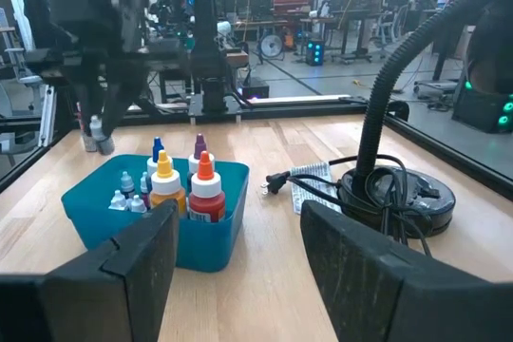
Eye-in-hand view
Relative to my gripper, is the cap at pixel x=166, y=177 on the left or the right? Measured against the claw, the cap at pixel x=166, y=177 lies left.
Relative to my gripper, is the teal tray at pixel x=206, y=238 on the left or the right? Measured against the claw, the teal tray at pixel x=206, y=238 lies left.
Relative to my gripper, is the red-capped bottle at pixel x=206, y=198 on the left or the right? Measured against the claw, the red-capped bottle at pixel x=206, y=198 lies left.
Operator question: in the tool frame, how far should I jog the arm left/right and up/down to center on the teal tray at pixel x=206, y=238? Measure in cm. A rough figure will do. In the gripper's own frame, pointing the fingers straight at the teal tray at pixel x=206, y=238 calls for a shift of 2 centimetres left and 10 centimetres down.
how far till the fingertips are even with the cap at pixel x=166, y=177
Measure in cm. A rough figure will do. The approach depth from the fingertips to the cap at pixel x=166, y=177 is about 17 centimetres.
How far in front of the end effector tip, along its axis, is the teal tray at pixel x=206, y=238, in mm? To be level with the teal tray at pixel x=206, y=238, the gripper must still advance 143 millimetres.
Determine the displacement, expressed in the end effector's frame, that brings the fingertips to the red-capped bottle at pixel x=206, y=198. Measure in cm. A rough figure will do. Measured from the fingertips in the gripper's frame, the red-capped bottle at pixel x=206, y=198 lies 2 centimetres left, 6 centimetres down and 15 centimetres forward.
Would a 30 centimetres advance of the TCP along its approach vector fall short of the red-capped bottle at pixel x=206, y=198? no
